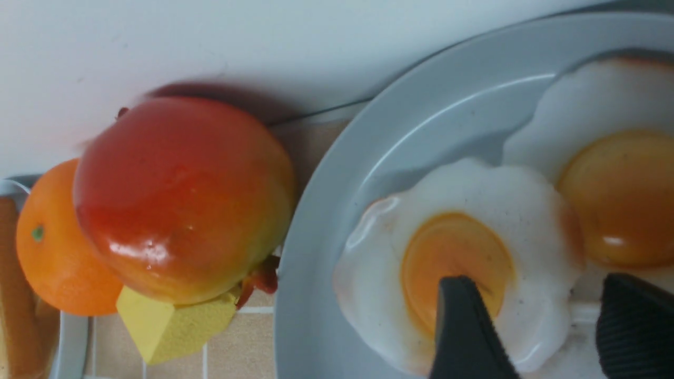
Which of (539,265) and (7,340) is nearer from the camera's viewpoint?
(539,265)

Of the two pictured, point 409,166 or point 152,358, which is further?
point 152,358

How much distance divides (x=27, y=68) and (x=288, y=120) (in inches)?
3.91

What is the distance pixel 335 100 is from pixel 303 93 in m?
0.015

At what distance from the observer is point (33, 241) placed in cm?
22.2

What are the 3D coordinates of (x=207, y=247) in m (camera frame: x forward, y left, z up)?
(0.163, 0.048, -0.017)

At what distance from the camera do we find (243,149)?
0.547ft

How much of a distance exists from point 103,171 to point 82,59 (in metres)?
0.036

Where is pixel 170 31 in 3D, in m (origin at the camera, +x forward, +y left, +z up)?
(0.137, 0.050, 0.048)

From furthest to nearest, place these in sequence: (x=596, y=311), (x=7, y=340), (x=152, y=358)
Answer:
(x=7, y=340) → (x=152, y=358) → (x=596, y=311)

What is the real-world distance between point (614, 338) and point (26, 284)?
0.317m

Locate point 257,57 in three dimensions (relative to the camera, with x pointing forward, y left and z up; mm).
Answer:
(156, 29, 46)

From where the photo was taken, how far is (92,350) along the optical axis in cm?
28.9

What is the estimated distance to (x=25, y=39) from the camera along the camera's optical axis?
0.137m

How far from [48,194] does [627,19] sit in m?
0.236

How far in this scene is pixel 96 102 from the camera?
0.616ft

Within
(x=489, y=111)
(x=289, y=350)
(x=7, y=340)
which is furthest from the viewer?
(x=7, y=340)

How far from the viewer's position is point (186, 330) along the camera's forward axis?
20.9cm

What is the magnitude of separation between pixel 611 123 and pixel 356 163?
0.084 meters

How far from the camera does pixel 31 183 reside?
0.319 metres

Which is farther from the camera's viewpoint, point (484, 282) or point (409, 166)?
point (409, 166)

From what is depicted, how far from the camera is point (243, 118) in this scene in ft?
0.577

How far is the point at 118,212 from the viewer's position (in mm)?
158
